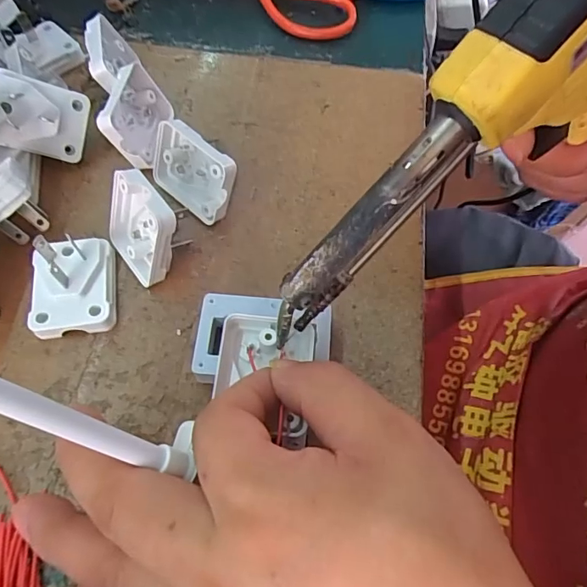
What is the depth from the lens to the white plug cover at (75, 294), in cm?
23.2
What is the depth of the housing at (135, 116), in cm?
27.1
